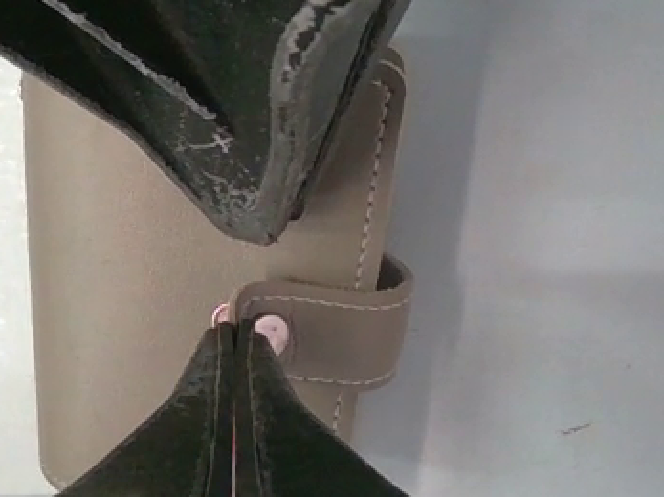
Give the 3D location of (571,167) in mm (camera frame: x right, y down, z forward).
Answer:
(45, -16, 164)

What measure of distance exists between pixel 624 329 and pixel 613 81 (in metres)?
0.051

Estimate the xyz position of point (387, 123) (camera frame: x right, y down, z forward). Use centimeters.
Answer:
(0.9, -2.1, 14.3)

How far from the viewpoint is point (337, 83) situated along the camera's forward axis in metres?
0.094

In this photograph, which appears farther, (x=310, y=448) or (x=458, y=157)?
(x=458, y=157)

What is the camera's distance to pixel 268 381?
0.375ft

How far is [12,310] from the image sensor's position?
0.648 feet

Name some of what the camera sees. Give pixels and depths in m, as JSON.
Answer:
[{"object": "card holder", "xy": [123, 289], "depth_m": 0.163}]

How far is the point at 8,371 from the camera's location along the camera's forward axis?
20.5 cm

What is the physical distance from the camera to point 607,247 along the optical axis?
0.169 m

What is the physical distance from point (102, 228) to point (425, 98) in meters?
0.068

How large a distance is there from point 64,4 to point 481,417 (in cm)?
13.3

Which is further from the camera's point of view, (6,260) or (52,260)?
(6,260)

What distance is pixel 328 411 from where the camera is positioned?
0.537 feet

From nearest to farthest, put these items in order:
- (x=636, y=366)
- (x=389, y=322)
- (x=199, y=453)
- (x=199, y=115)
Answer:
(x=199, y=453), (x=199, y=115), (x=389, y=322), (x=636, y=366)

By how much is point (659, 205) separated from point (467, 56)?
0.046 meters

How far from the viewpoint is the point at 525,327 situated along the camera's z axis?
0.178 meters

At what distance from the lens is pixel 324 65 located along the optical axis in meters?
0.077
